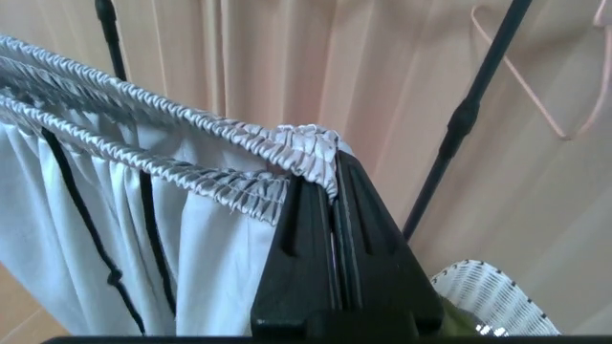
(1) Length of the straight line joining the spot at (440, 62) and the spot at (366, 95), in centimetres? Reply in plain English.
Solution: About 20 cm.
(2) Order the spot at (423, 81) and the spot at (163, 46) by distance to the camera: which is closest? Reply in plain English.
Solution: Should be the spot at (423, 81).
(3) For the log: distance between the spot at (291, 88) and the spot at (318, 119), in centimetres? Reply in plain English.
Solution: Approximately 12 cm.
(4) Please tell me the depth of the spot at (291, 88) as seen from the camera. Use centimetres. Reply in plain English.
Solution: It's 90 cm away.
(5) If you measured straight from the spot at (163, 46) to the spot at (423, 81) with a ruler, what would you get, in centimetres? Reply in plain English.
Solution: Estimated: 76 cm.
